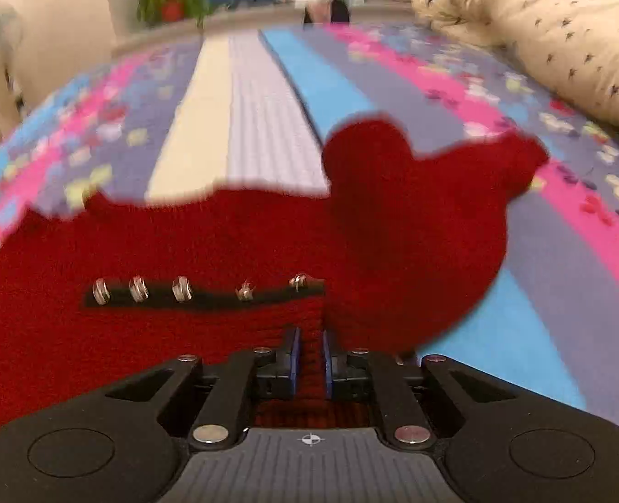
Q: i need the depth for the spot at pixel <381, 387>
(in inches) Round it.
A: 3 in
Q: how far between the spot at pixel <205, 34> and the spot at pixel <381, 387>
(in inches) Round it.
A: 79 in
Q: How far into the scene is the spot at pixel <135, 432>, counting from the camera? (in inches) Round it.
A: 2 in
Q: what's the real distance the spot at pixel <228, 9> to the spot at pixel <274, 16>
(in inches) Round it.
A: 17 in
